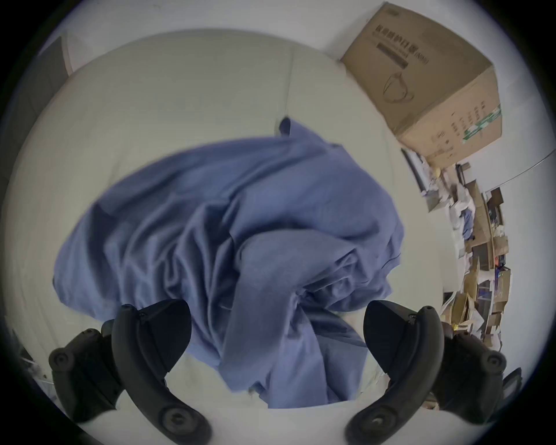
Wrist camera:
[request] Distance from camera to the spot at pixel [235, 107] minus distance to the spot at pixel [226, 284]: what is it? Use mm. Reply in plain English.
[reply] Approximately 74 millimetres.
[request] Any idea how far the spot at pixel [191, 121] is from the spot at pixel [353, 96]? Use mm. Reply in plain English.
[reply] Around 481 millimetres, point to point.
[request] Is the spot at pixel [186, 103] in excess of 140 millimetres from the lens?
[reply] yep
[request] Distance of the spot at pixel [344, 128] from the lens? Use mm. Reply in plain English.
[reply] Its depth is about 289 millimetres.
[request] checking depth order, the spot at pixel [353, 96] or the spot at pixel [191, 121] nearer the camera? Reply in plain English.
[reply] The spot at pixel [191, 121] sits closer.
[request] does the spot at pixel [252, 176] sit further than 300 millimetres away from the lens
[reply] nope
[request] Estimate how far the spot at pixel [186, 103] lies from the spot at pixel [226, 284] in the physical scene. Use mm. Reply in plain English.
[reply] 262 millimetres
